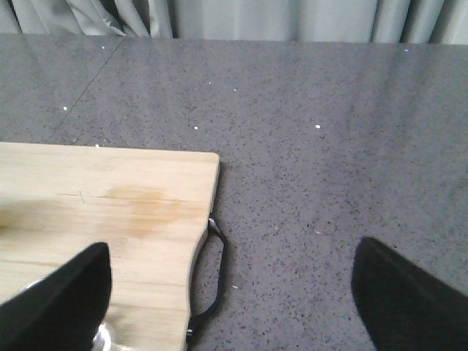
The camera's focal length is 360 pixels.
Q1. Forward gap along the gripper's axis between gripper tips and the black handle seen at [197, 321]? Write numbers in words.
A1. four inches

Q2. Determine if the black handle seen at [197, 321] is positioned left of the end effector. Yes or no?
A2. yes

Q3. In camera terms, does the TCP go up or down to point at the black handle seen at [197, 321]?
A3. down

